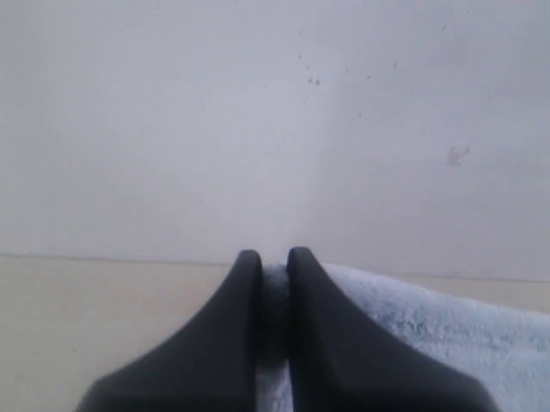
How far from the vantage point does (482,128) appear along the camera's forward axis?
0.58m

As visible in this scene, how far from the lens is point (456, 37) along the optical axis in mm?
507

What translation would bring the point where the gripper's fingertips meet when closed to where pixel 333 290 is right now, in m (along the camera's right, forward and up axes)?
(0.011, -0.029, 0.010)

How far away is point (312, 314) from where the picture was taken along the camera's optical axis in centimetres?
8.0

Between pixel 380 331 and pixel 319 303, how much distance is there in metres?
0.01

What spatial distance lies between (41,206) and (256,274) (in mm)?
627

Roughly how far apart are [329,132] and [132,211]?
315 mm

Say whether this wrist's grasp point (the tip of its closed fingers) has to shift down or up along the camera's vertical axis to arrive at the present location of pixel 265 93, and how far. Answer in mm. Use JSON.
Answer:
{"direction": "up", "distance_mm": 152}

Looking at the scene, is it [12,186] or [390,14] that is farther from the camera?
[12,186]

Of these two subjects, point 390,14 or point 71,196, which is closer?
point 390,14

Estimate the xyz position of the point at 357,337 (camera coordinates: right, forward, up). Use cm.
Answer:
(1.4, 7.1, -2.5)

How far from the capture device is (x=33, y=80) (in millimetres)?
522

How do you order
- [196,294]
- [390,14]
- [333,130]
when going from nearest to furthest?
[390,14] < [333,130] < [196,294]

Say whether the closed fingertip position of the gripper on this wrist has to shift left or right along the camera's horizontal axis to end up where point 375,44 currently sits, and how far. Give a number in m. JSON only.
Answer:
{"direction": "right", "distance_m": 0.120}

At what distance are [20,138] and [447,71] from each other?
558 millimetres

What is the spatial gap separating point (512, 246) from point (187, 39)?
59.5 centimetres

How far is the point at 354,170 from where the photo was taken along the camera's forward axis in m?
0.61

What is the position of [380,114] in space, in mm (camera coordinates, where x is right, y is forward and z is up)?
(141, 561, 96)

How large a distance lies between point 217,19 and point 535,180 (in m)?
0.50

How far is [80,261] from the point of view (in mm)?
695

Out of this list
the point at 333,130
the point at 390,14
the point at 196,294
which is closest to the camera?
the point at 390,14

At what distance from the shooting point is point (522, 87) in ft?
1.79

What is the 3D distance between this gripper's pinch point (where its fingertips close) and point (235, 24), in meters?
0.43

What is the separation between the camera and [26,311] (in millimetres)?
607

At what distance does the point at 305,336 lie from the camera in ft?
0.25

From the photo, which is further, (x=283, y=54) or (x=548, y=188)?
(x=548, y=188)

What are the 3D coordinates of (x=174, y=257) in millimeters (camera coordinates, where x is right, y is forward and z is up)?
(-162, 690, -114)
